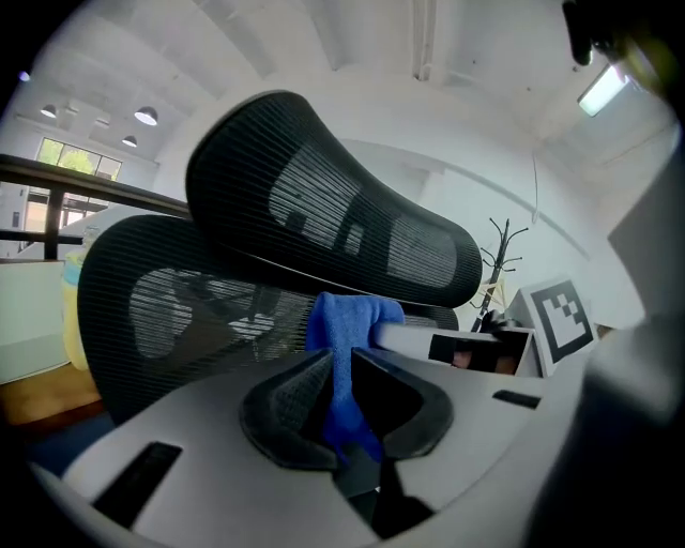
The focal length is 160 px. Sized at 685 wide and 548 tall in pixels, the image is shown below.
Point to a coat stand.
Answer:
[502,258]

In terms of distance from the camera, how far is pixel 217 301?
4.25 inches

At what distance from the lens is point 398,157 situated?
4.559 ft

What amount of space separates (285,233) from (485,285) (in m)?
1.371

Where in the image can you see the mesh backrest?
[160, 309]

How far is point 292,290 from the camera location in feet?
0.468

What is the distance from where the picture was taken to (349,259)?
157 mm

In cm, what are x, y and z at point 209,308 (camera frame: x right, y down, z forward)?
(-10.2, 3.0, 10.4)

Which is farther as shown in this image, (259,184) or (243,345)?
(243,345)

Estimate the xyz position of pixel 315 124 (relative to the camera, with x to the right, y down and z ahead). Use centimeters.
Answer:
(-2.0, -11.6, 10.2)

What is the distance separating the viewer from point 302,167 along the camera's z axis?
0.108m

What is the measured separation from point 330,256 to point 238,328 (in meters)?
0.101

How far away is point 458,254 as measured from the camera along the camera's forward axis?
0.218 metres

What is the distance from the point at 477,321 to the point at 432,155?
1.449 m

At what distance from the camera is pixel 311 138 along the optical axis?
10.4 cm

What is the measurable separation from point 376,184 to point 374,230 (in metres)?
0.061

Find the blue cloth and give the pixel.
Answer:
(345, 368)

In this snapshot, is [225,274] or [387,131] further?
[387,131]

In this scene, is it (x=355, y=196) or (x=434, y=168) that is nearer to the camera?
(x=355, y=196)

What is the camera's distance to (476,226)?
1139 millimetres

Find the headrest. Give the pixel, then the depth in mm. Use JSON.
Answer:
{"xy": [331, 209], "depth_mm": 137}
